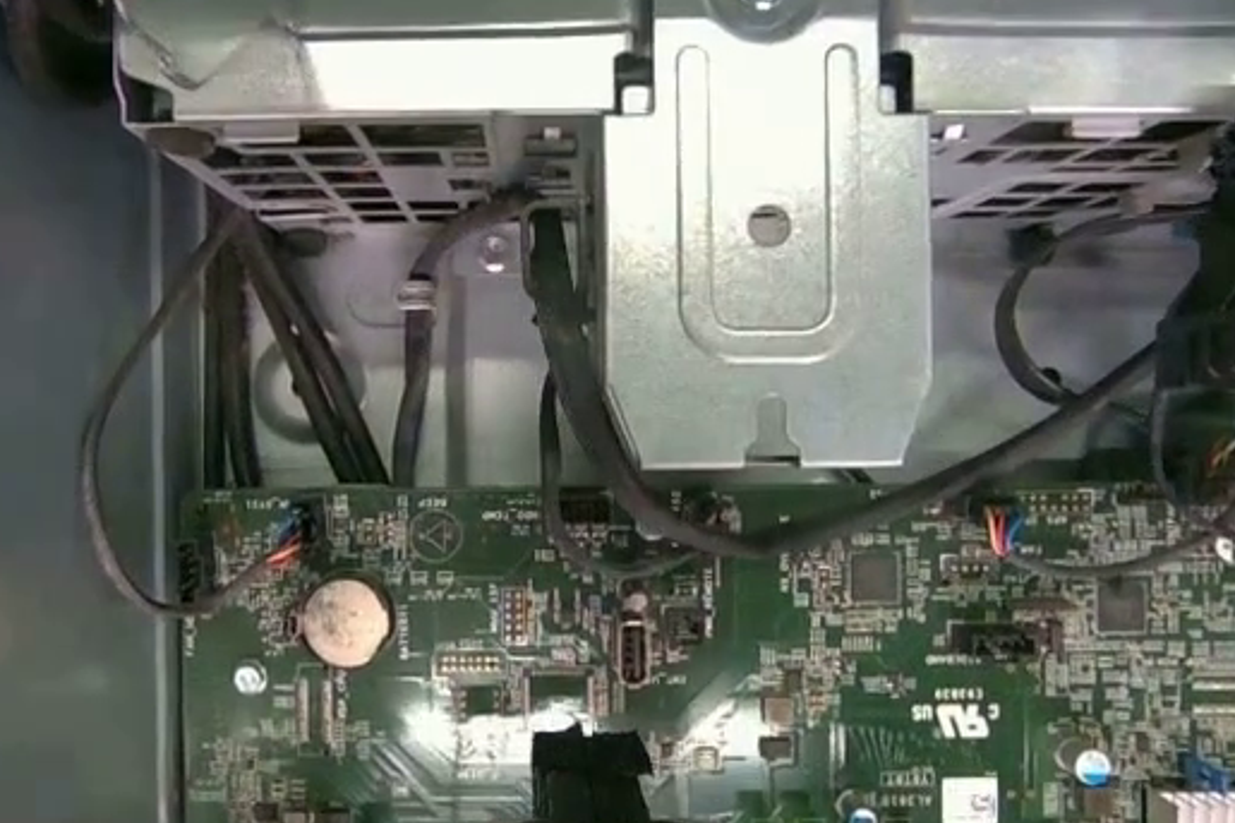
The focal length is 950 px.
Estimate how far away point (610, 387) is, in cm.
14.1
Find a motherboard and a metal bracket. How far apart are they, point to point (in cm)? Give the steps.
Motherboard: pixel (888, 689), depth ~ 22.3 cm
Metal bracket: pixel (766, 185), depth ~ 14.0 cm
Gap in the image plane ~ 11.1 cm
Depth gap = 22.3 - 14.0 = 8.3 cm
Straight-line distance = sqrt(gap in the image plane**2 + depth gap**2) = sqrt(11.1**2 + 8.3**2) = 13.9 cm
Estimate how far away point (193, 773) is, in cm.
22.4
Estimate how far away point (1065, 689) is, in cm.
22.2
